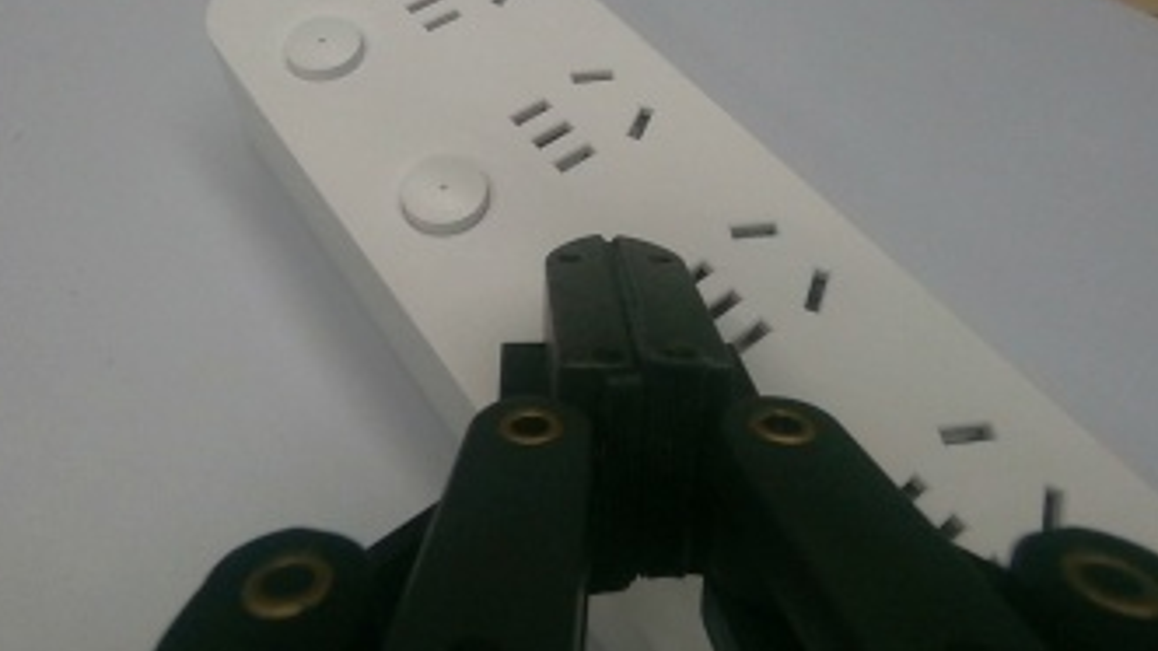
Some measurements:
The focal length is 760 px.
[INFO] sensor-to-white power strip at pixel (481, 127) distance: 13 cm
